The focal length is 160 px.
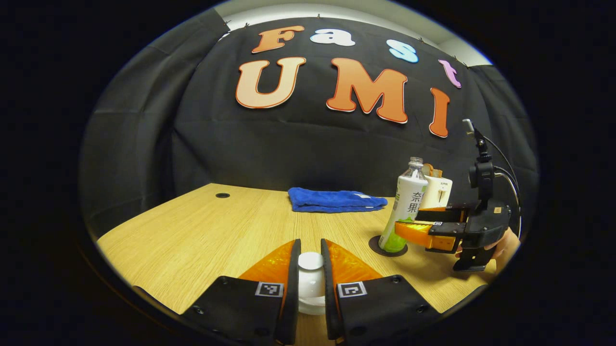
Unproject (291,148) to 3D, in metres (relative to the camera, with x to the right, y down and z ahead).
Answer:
(-0.065, -0.123, 0.597)

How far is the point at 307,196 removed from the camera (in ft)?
1.633

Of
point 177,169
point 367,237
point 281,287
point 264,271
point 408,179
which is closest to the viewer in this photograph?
point 281,287

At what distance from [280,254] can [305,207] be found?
1.173ft

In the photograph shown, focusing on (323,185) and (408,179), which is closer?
(408,179)

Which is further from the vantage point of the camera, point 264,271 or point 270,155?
point 270,155

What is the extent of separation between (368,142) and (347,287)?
1.953ft

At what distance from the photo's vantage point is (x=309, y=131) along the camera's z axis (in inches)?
22.70

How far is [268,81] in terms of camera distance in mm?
527

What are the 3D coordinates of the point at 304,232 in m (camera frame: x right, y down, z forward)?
(-0.008, 0.153, 0.339)

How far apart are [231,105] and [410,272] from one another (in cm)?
83.6

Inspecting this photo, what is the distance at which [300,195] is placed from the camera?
19.83 inches

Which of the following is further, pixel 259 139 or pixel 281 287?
pixel 259 139

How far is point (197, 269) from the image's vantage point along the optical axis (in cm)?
14.9

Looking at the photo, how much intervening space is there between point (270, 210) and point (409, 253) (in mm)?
397

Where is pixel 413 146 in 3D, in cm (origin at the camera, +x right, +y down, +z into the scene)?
(46.3, -14.7, 55.6)

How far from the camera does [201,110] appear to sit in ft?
1.759

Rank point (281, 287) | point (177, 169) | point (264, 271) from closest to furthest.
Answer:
point (281, 287) < point (264, 271) < point (177, 169)

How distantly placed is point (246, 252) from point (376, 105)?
677mm

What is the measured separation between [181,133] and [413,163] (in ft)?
2.962

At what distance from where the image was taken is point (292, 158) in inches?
23.95

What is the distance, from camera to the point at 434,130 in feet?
1.681

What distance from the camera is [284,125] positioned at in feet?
1.883
